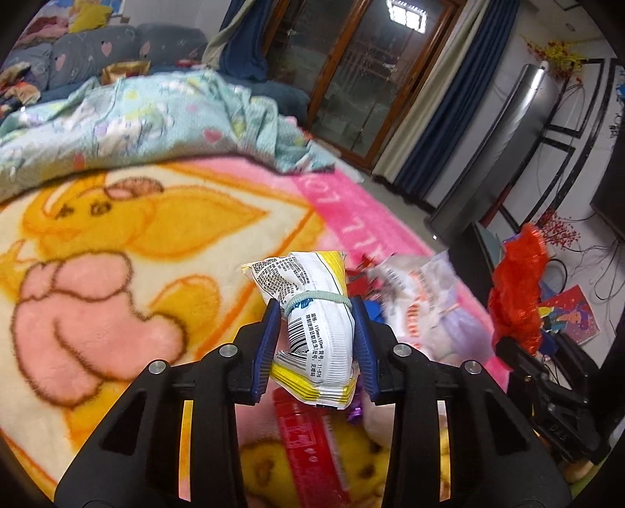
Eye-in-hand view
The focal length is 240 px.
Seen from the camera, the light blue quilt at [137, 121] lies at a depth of 24.1 cm.
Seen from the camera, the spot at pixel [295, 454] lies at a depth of 10.3 cm.
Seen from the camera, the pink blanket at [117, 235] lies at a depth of 17.8 cm.
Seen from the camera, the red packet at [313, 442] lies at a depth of 10.8 cm.
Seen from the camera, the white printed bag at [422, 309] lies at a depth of 16.3 cm.
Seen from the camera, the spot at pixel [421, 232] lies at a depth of 179.9 cm.
